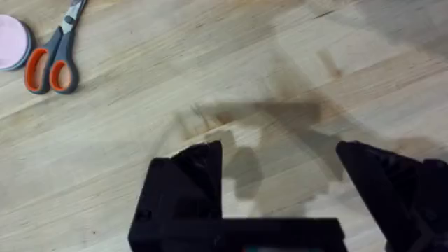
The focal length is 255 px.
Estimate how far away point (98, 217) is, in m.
0.375
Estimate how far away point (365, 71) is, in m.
0.351
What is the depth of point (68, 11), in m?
0.376
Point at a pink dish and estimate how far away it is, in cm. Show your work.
Location: (13, 43)
Edge pixels: (18, 19), (18, 68)
Size in pixels = 68 - 19 = 49 px
Actual size: about 7.0 cm
Depth = focal length * actual size / size in pixels = 255 * 7.0 / 49 = 36.4 cm
